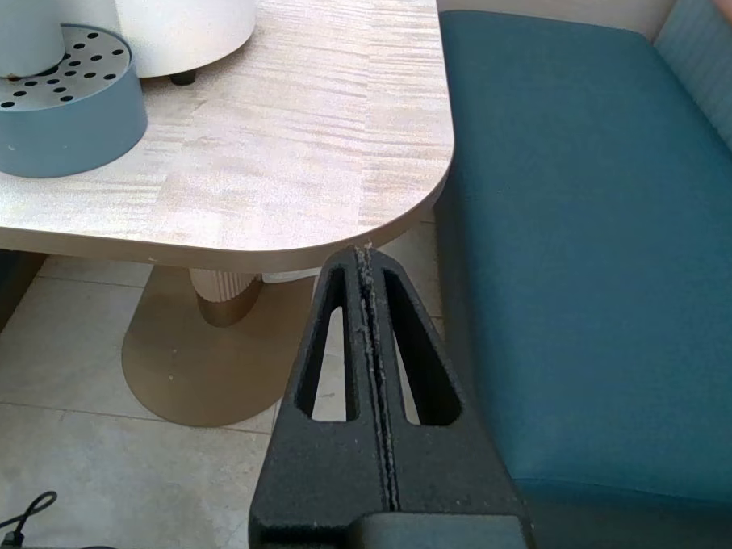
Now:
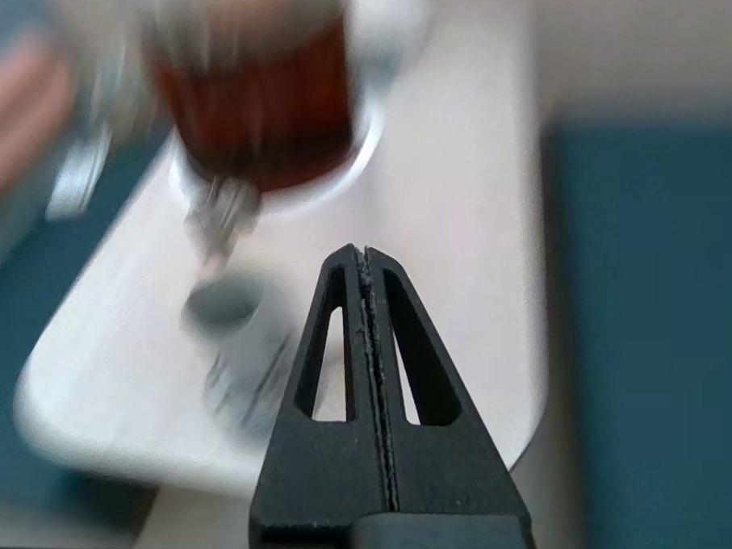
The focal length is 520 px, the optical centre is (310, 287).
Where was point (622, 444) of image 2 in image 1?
[513, 290]
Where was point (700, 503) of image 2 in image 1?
[595, 343]
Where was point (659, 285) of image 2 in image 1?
[545, 147]
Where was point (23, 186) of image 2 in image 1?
out of view
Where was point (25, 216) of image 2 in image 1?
out of view
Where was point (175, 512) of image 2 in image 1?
out of view
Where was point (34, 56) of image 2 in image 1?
out of view
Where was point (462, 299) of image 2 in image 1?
[341, 40]
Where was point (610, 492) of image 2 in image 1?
[501, 338]
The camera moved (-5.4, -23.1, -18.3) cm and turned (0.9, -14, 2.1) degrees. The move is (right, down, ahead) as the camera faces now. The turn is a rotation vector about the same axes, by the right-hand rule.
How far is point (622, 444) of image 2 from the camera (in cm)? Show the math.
In image 1: (513, 290)
Lens distortion: small
With the camera's turn undone = (513, 290) rotated by (-0.9, 14, -2.1) degrees = (679, 288)
Parallax in y = 288 - 444 = -156 px
Pixels from centre = 288 - 287 = 1 px
Depth = (focal length * move down - pixels from centre * move ahead) / parallax = (520 * (-23.1) - 1 * (-18.3)) / (-156) = (-12012 - (-18.3)) / (-156) = -11993.7 / (-156) = 76.9 cm
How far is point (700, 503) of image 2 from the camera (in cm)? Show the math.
In image 1: (595, 343)
Lens distortion: too large to triangulate
Depth by eye ≈ 68.5 cm
